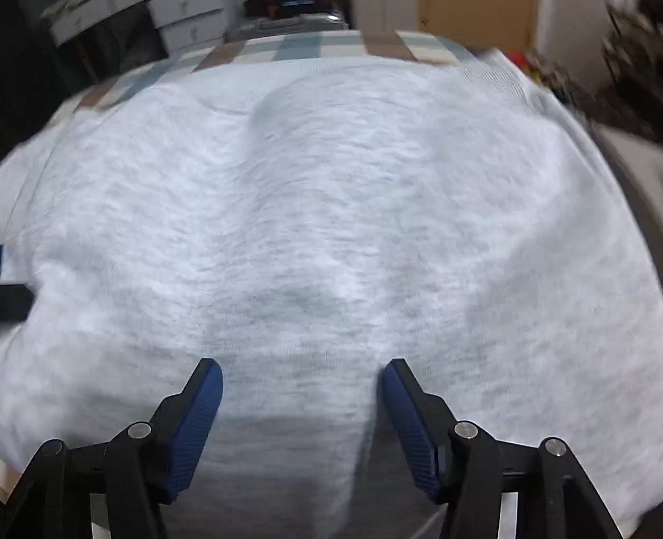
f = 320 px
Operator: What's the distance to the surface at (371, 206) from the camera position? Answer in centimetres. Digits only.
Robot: 13.5
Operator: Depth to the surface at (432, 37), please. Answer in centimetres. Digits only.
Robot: 42.4
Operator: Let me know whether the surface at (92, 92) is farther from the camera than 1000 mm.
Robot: no
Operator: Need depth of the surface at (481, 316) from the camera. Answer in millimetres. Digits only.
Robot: 115
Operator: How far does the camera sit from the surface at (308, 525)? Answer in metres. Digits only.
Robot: 0.080
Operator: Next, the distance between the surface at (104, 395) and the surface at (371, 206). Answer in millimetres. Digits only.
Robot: 135
